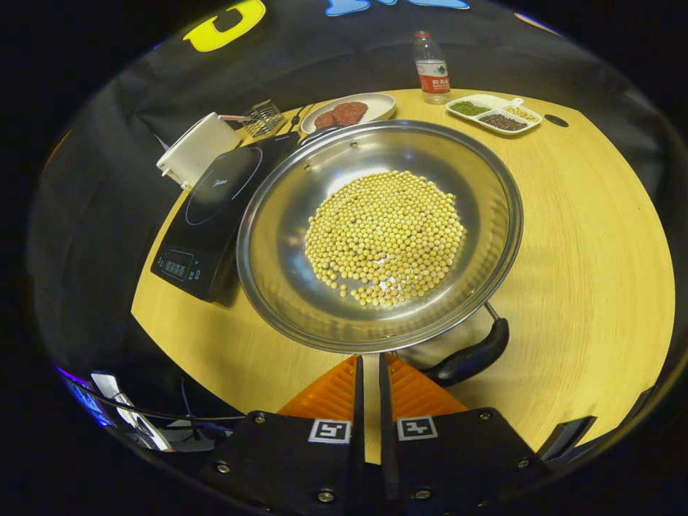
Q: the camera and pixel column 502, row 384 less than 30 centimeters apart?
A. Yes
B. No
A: A
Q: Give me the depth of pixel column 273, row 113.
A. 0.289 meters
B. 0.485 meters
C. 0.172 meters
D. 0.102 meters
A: B
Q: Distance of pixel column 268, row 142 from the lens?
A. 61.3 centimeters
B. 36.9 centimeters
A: B
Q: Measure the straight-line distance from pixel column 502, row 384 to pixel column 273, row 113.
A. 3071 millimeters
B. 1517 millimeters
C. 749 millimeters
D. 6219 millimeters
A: C
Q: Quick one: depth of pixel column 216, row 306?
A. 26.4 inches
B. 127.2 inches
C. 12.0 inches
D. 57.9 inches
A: C
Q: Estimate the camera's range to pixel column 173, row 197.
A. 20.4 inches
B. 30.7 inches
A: B
